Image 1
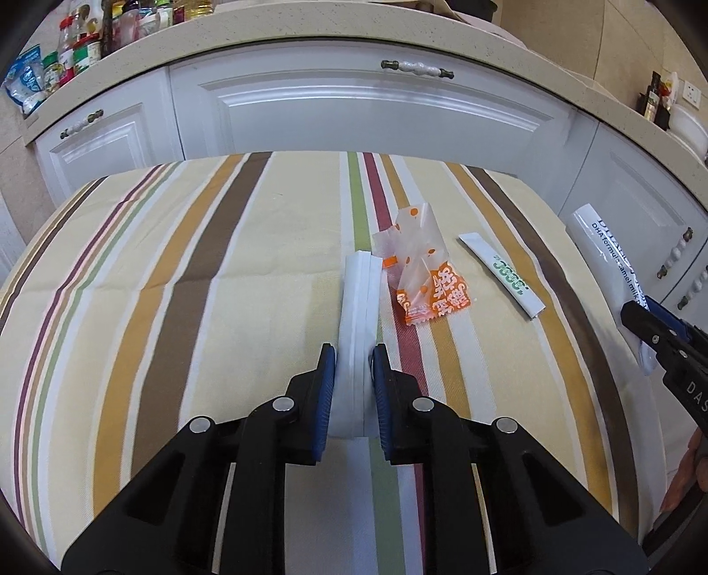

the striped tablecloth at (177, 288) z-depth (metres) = 0.161
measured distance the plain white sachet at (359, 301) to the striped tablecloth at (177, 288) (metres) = 0.128
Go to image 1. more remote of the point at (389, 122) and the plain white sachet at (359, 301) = point at (389, 122)
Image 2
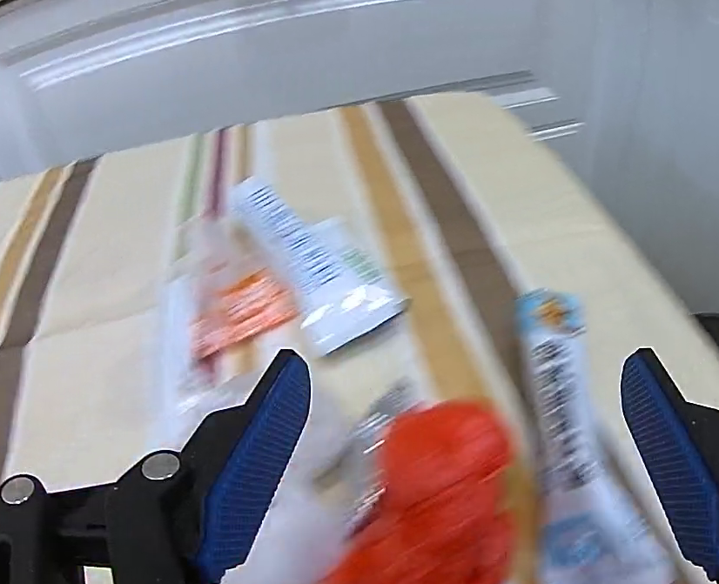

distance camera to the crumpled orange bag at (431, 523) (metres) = 0.147
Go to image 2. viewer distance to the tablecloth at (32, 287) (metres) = 0.325
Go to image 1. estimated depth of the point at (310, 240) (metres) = 0.198
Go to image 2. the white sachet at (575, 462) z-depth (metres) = 0.172
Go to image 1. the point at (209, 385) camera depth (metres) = 0.122
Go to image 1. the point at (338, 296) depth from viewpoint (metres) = 0.166
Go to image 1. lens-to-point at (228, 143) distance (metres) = 0.380
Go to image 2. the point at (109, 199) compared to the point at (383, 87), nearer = point at (109, 199)
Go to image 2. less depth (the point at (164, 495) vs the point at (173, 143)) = point at (164, 495)
